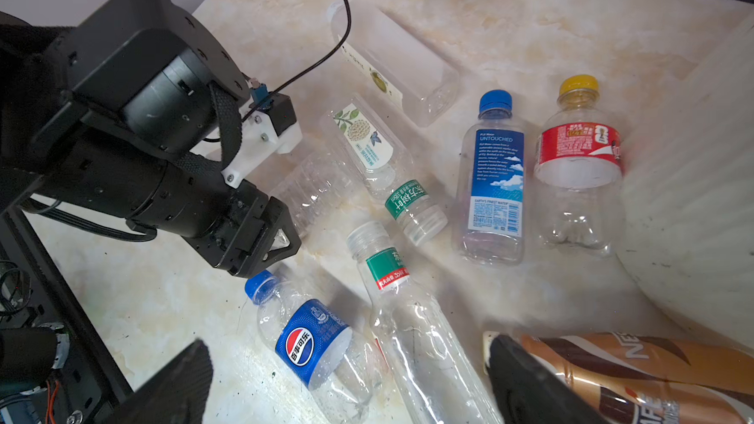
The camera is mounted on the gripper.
If the yellow cap at 581,81 gets towed away from the middle of the image, which side goes last, left or right?
Left
Is it wrong to say that the upright-sided blue-capped bottle at 328,354 sits left of the yellow cap at 581,81 from the camera's point of view?
No
Sweeping your eyes across this photo in one direction, from which side, right or left, should you start so that the white bottle at 487,227 is seen before the upright-sided blue-capped bottle at 328,354?
Right
